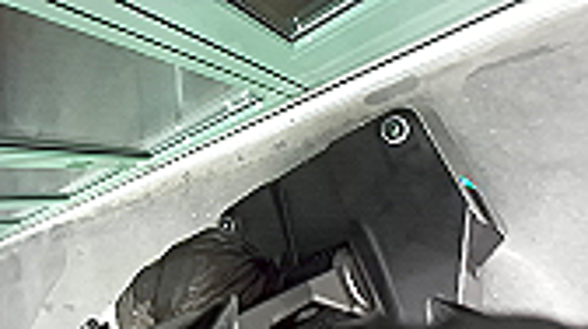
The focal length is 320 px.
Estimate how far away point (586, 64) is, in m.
0.683
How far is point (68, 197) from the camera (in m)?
1.829
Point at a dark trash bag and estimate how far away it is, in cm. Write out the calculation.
Position in the image: (211, 267)
Edges: (129, 289), (266, 259)
Span in the image = √((266 − 129)² + (289 − 259)²) = 140 px
Real span ≈ 24.8 cm
Depth = focal length × real span ÷ span in the image = 320 × 24.8 ÷ 140 = 56.7 cm
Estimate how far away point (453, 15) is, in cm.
78.6
